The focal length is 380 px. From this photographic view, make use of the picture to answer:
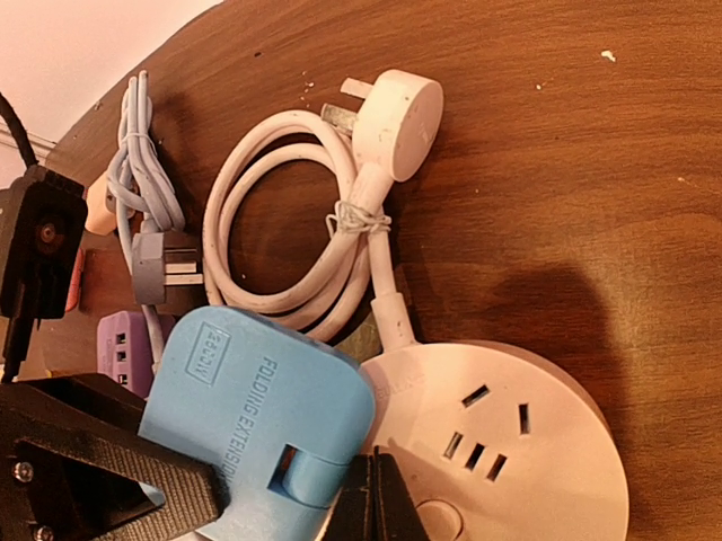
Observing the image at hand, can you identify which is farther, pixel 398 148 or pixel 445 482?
pixel 398 148

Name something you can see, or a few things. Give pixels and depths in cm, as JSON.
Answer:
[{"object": "blue plug", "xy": [254, 411], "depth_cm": 8.3}]

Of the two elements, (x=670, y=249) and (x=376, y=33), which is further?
(x=376, y=33)

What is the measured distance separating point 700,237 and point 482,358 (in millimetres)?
82

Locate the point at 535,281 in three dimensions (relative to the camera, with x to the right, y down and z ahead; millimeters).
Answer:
(53, 4, 113)

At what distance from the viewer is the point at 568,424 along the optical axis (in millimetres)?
75

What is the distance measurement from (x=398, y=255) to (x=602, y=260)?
7.1cm

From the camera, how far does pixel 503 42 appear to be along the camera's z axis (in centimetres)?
13.0

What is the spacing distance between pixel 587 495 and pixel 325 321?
0.334ft

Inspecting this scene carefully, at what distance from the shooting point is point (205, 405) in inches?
3.32

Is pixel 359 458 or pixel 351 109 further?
pixel 351 109

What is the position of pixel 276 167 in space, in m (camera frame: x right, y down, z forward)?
(-0.043, -0.048, 0.176)

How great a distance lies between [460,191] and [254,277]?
99 millimetres

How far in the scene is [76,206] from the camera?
115mm

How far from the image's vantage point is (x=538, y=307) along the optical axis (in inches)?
4.36

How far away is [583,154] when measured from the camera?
0.11m

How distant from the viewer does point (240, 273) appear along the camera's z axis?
0.17 meters

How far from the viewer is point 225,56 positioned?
0.741 feet
